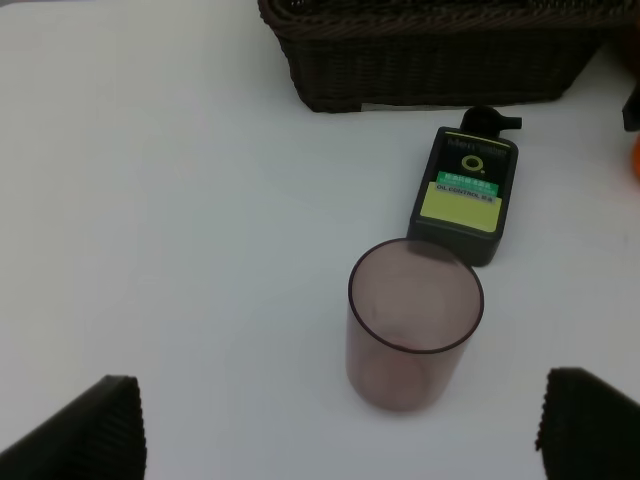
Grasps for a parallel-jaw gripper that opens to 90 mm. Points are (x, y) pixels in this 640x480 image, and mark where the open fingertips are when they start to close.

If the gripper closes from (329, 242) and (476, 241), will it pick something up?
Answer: No

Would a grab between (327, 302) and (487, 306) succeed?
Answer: Yes

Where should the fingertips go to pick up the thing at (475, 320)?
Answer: [[329, 294], [492, 341]]

